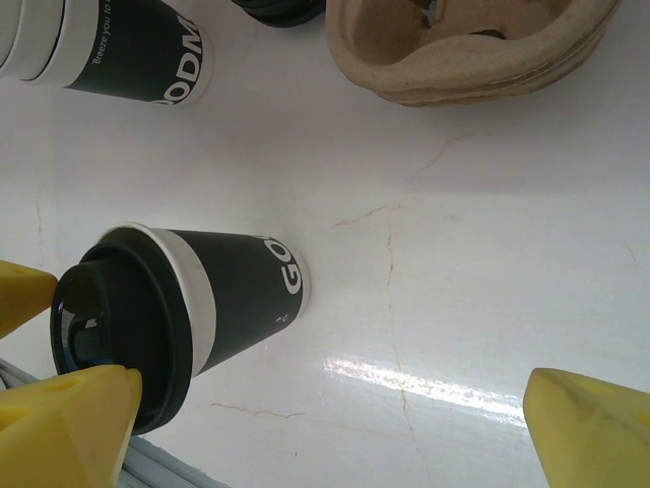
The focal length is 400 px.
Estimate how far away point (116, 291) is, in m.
0.16
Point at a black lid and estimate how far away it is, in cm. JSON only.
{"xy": [118, 305], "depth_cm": 15.8}
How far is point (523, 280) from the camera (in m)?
0.19
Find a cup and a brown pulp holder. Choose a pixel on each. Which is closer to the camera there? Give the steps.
Cup: pixel (166, 304), depth ≈ 16.4 cm
Brown pulp holder: pixel (483, 50), depth ≈ 13.5 cm
Comparison: 13.5 < 16.4
Closer to the camera: brown pulp holder
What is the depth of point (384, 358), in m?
0.24
